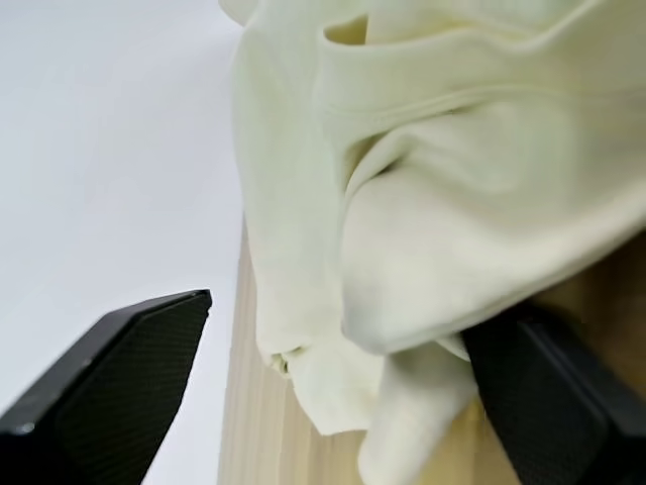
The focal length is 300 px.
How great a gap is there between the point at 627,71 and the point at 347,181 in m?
0.06

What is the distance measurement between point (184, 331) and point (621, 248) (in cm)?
11.2

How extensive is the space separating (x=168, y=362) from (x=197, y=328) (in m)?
0.02

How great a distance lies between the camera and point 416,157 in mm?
69

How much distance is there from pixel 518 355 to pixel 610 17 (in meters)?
0.07

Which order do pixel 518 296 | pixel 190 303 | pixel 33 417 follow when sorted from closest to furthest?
pixel 33 417, pixel 518 296, pixel 190 303

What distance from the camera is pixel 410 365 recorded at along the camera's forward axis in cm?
8.1

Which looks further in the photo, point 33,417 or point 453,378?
point 453,378

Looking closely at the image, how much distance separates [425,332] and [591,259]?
0.04 metres

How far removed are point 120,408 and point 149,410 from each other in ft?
0.03

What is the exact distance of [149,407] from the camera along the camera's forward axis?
0.224 feet

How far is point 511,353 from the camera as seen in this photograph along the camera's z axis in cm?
6.4

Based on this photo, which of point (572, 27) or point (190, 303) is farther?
point (190, 303)

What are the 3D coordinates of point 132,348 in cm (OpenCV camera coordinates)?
(-4.0, 1.8, 6.3)

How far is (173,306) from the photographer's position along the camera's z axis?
7.9 centimetres

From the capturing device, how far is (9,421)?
4.3 cm

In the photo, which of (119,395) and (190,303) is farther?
(190,303)

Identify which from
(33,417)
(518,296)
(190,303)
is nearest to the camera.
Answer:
(33,417)

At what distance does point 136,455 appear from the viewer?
2.50 inches

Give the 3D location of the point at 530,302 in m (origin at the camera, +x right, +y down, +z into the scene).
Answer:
(0.045, 0.009, 0.068)

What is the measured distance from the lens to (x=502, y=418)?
6.9 centimetres

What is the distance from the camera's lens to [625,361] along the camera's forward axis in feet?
0.24

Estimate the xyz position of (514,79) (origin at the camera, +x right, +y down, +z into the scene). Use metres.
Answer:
(0.039, -0.038, 0.064)
